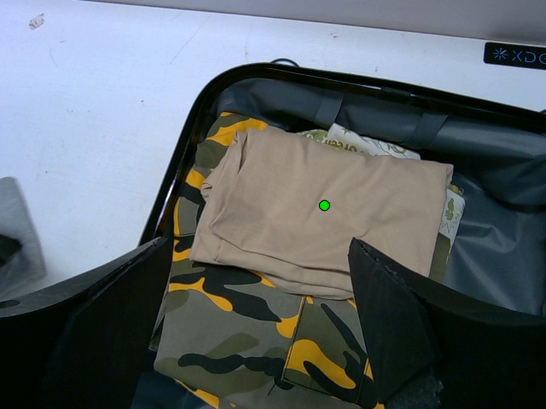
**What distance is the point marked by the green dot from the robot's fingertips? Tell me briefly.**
Straight-line range from the fingertips to the point marked by the green dot: 18.2 centimeters.

